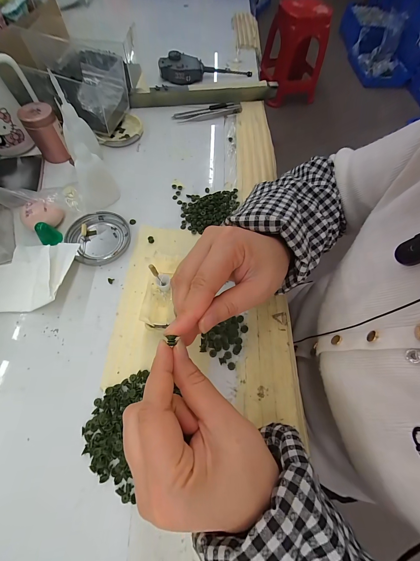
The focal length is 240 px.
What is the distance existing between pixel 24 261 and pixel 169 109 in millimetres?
364

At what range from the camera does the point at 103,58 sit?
14.45 inches

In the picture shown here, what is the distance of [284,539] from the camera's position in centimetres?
11.5

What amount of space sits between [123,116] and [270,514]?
53.0cm

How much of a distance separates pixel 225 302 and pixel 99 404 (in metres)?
0.165

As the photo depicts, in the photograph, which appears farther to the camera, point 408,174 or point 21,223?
point 21,223

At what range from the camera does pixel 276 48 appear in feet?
5.804

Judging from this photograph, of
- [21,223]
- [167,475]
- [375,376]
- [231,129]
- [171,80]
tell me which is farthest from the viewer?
[171,80]

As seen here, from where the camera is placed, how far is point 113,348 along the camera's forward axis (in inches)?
9.94

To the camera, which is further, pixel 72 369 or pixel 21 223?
pixel 21 223

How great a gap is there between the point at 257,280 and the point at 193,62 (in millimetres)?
544

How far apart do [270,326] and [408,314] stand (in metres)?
0.122

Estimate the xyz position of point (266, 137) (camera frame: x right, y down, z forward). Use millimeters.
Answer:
(101, -254, 420)

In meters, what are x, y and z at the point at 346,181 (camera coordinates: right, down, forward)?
(0.169, -0.122, 0.291)

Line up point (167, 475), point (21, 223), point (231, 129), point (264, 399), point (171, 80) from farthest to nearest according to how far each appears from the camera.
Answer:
1. point (171, 80)
2. point (231, 129)
3. point (21, 223)
4. point (264, 399)
5. point (167, 475)

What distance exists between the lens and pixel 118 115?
41.0cm

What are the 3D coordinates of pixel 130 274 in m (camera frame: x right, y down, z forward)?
(-0.098, -0.007, 0.290)

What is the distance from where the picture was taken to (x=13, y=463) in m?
0.207

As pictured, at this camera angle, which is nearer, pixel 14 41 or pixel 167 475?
pixel 167 475

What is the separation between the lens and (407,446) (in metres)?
0.155

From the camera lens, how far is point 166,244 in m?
0.312

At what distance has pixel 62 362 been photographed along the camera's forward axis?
0.244m

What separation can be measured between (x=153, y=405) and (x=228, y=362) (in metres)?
0.131
